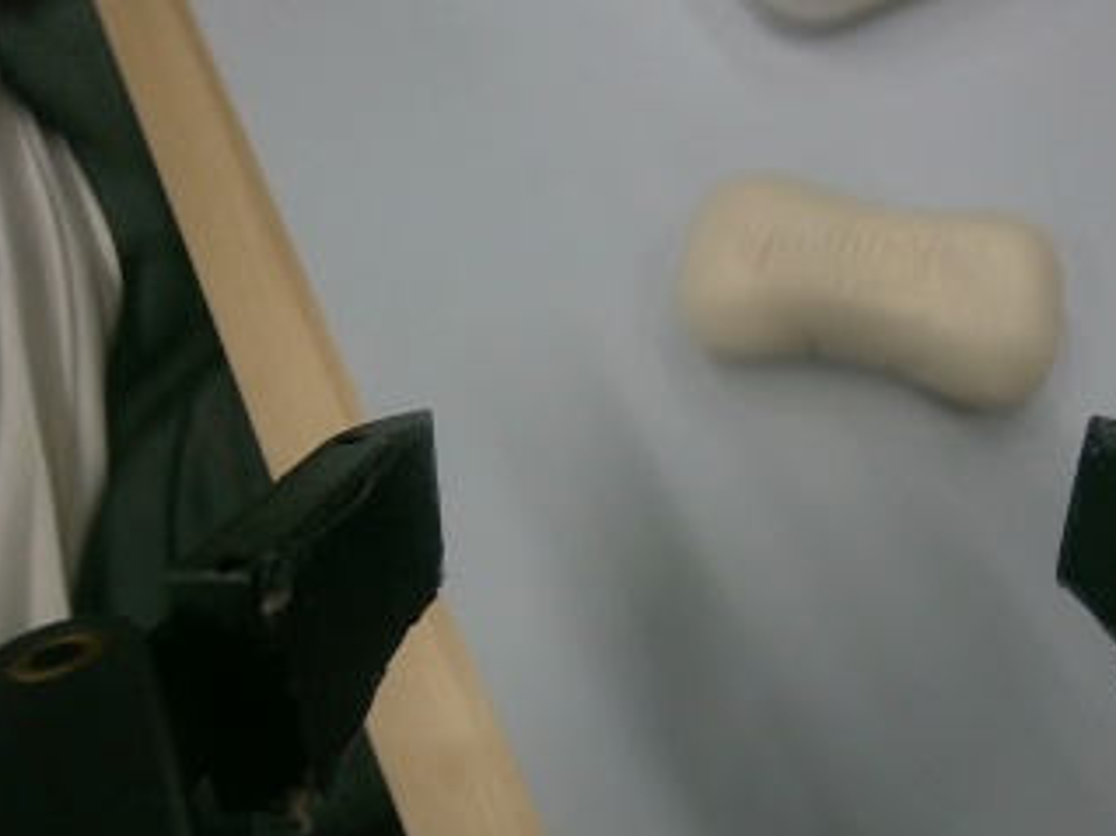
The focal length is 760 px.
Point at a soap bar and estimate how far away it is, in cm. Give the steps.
Position in the image: (827, 274)
Opposite edges: (685, 259), (1058, 322)
Apparent size = sqrt((1058 - 685)^2 + (322 - 259)^2) = 378 px
Actual size ≈ 8.8 cm
Depth = focal length * actual size / apparent size = 760 * 8.8 / 378 = 17.7 cm
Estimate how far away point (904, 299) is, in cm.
17.4
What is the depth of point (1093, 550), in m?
0.089
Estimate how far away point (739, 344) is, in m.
0.181
